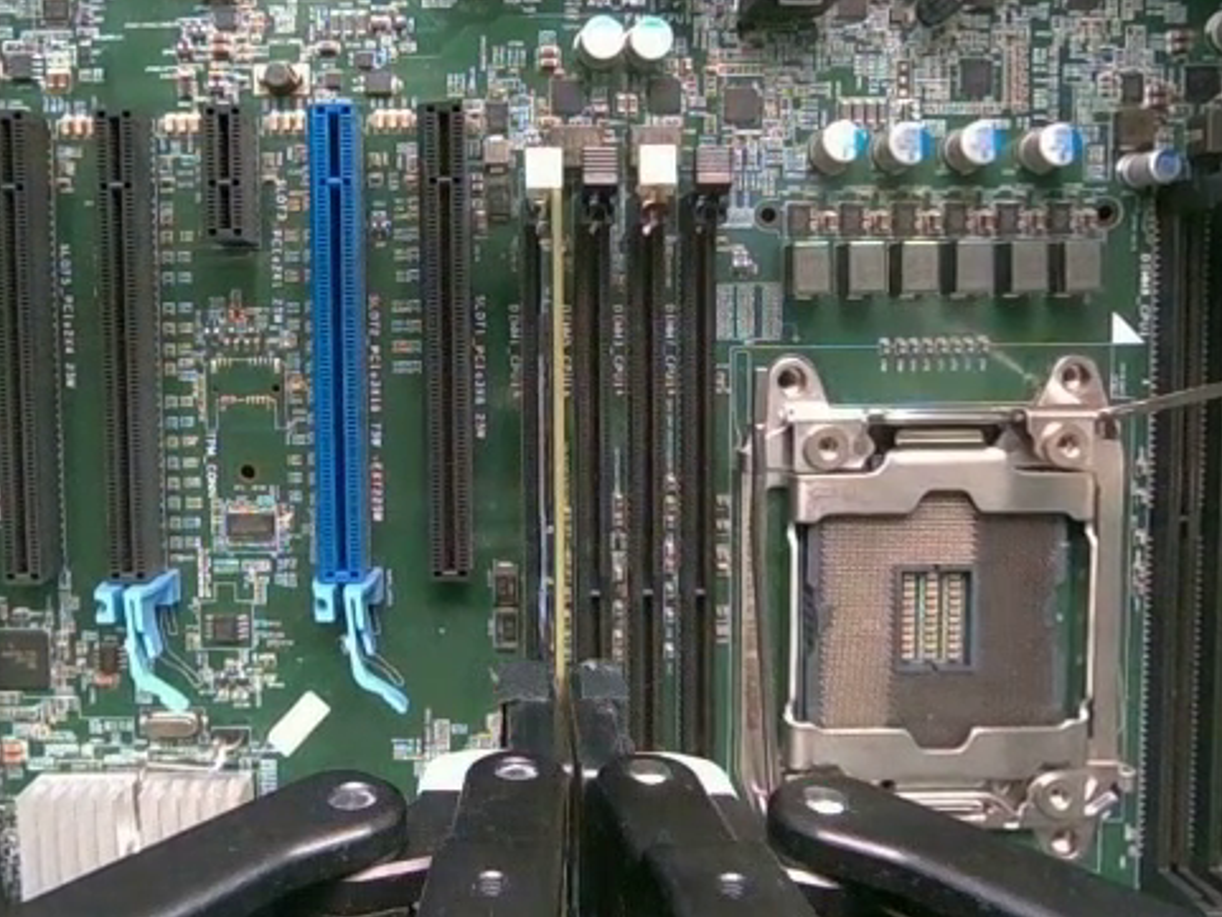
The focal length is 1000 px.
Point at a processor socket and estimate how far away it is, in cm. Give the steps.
Pixel: (946, 570)
Endpoints: (753, 605), (1124, 605)
Size in the image = 1124 - 753 = 371 px
Real size: about 7.4 cm
Distance from the camera = focal length * real size / size in the image = 1000 * 7.4 / 371 = 19.9 cm
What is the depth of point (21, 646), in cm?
20.0
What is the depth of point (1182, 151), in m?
0.20
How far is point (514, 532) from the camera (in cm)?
19.9
